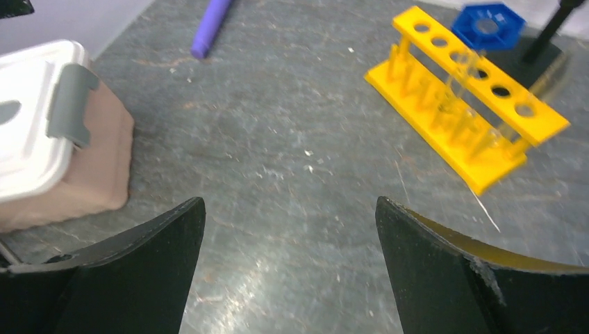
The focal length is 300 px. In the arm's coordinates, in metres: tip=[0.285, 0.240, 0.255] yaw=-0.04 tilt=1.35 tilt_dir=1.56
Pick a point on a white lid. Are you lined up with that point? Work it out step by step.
White lid: at (35, 154)
Going straight down, the gripper lands at: (323, 269)
Offset right in the image ≈ -0.290 m
Offset up in the image ≈ 0.103 m
Image right, in the arm's axes = (cos(yaw), sin(yaw)) = (cos(-0.04), sin(-0.04)) = (0.999, -0.040)
Image up, in the arm's axes = (-sin(yaw), cos(yaw)) = (0.040, 0.999)
Move = offset right * image right + offset up * image up = -0.290 * (0.999, -0.040) + 0.103 * (0.040, 0.999) = (-0.286, 0.114) m
Goal = tip + move = (0.285, 0.240) + (-0.286, 0.114) = (-0.001, 0.354) m
Distance to move = sqrt((-0.286)^2 + 0.114^2) = 0.308 m
Lined up (within 0.02 m)? 0.308 >= 0.02, so no
